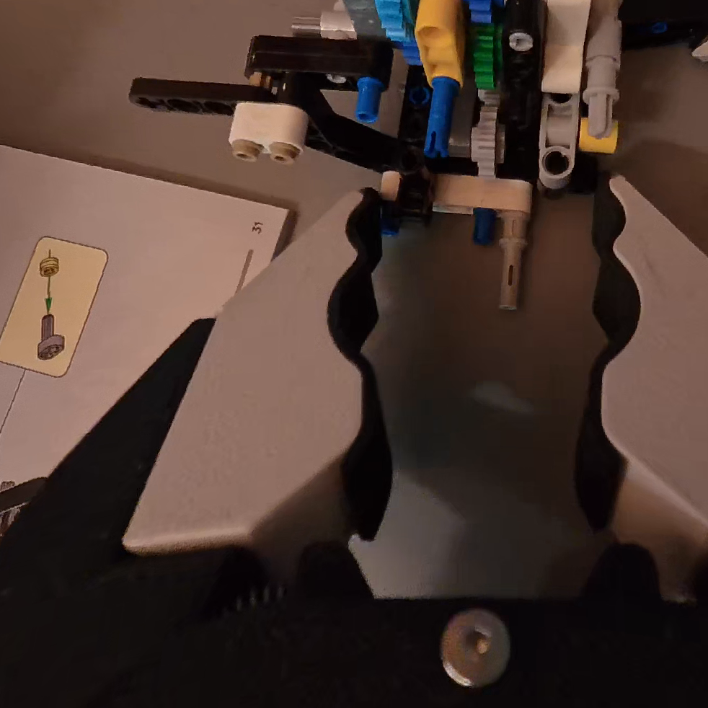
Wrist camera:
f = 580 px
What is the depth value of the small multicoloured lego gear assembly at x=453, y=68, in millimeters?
approximately 106 millimeters
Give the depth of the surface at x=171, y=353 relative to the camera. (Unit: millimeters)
approximately 96 millimeters
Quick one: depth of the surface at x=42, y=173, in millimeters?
approximately 186 millimeters
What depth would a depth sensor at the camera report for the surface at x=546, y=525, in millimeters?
approximately 139 millimeters
